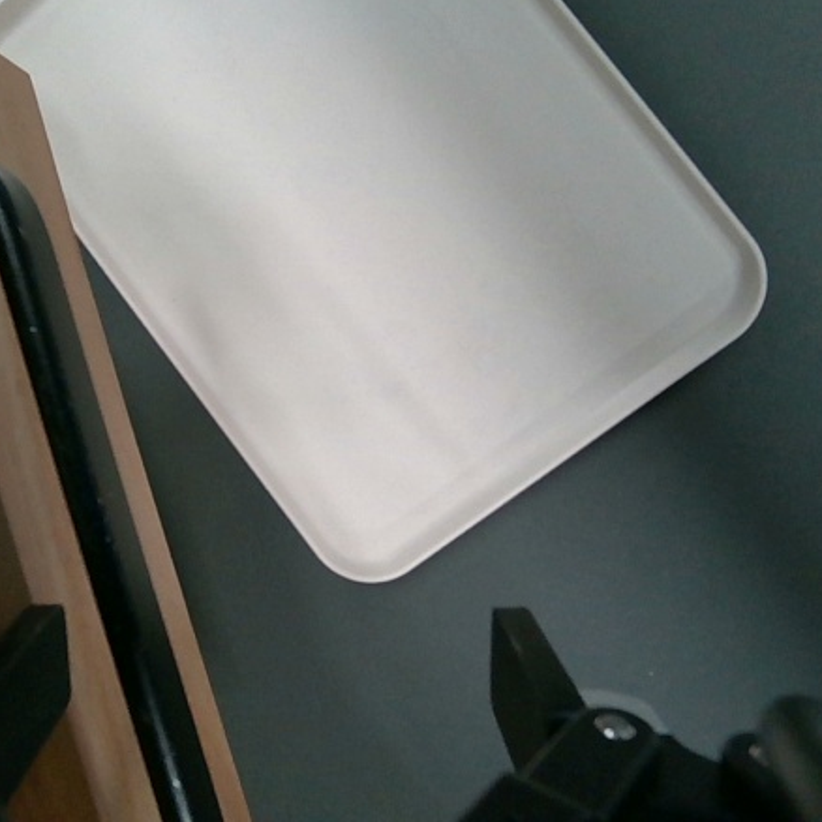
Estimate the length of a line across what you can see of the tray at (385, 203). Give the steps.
Real span: about 27.7 cm
Edges: (147, 325), (567, 12)
Span in pixels = sqrt((567 - 147)^2 + (325 - 12)^2) = 524 px
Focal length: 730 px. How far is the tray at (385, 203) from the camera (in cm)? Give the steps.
Distance = focal length * real span / span in pixels = 730 * 27.7 / 524 = 38.6 cm
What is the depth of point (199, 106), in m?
0.40
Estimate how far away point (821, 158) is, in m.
0.36
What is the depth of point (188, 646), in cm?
20.2
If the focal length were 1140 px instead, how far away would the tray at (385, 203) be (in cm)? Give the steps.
Distance = focal length * real span / span in pixels = 1140 * 27.7 / 524 = 60.3 cm
